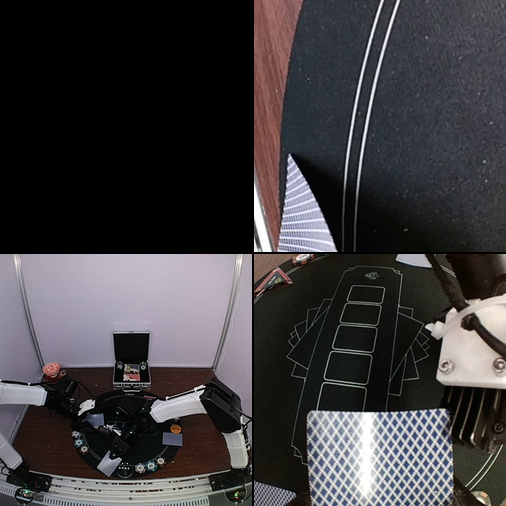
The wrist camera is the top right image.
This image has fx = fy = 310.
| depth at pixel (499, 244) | 8.0 cm |
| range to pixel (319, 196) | 12.7 cm |
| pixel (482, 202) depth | 8.4 cm |
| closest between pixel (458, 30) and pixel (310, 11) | pixel (458, 30) |
